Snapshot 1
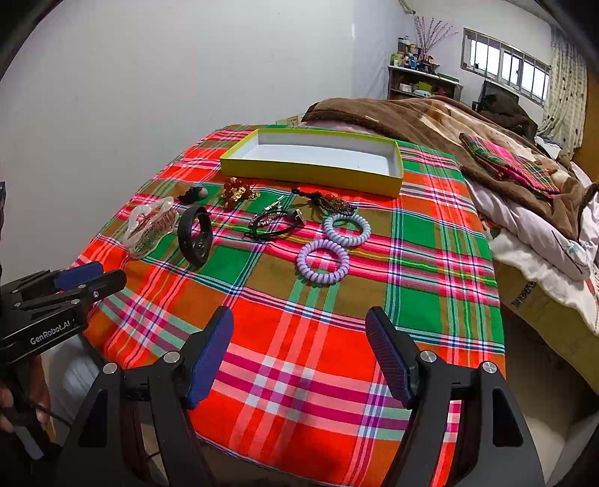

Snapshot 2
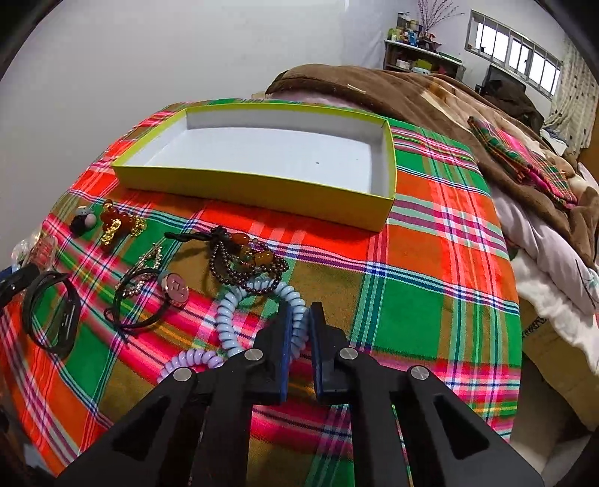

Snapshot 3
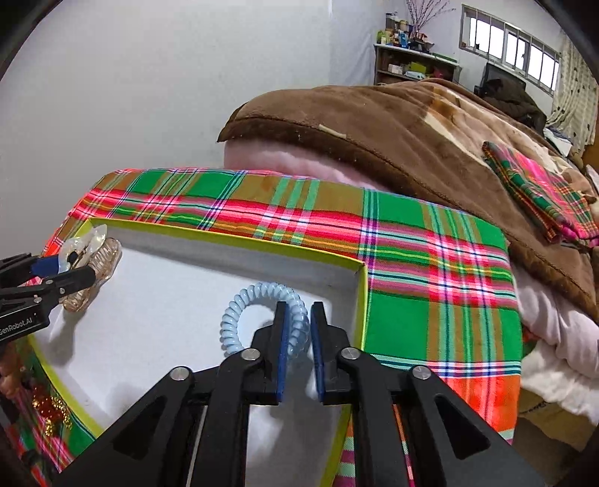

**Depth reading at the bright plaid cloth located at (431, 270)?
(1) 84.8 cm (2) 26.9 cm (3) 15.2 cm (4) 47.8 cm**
(3)

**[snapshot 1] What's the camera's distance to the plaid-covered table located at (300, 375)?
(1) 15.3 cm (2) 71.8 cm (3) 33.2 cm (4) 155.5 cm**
(1)

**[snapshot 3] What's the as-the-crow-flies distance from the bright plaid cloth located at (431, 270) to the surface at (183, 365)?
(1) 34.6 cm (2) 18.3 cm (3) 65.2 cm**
(2)

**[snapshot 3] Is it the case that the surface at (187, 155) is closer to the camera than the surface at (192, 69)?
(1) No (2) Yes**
(1)

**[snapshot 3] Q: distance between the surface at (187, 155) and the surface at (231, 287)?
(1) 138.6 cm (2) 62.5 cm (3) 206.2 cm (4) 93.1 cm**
(4)

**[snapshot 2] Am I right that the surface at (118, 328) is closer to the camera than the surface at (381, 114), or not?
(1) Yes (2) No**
(1)

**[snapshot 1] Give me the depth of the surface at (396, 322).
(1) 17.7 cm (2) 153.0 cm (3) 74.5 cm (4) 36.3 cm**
(1)

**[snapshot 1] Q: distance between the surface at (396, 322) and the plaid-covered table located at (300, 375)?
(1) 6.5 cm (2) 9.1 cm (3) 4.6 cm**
(2)

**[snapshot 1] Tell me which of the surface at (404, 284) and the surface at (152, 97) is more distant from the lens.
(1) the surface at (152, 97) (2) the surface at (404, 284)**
(1)

